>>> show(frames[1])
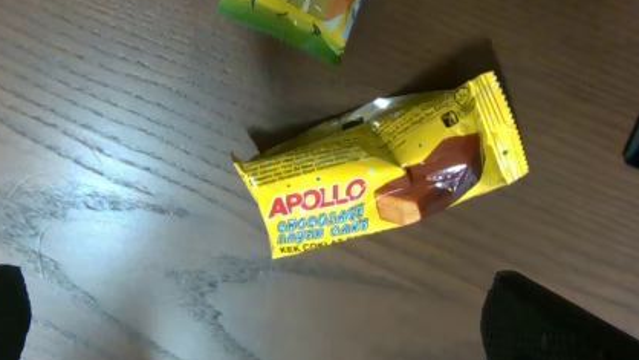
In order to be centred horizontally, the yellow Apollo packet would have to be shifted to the left.
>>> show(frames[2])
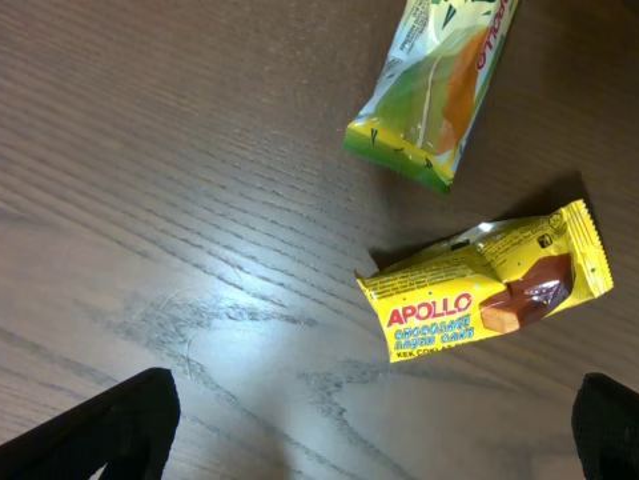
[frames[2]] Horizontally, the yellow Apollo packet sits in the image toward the right.
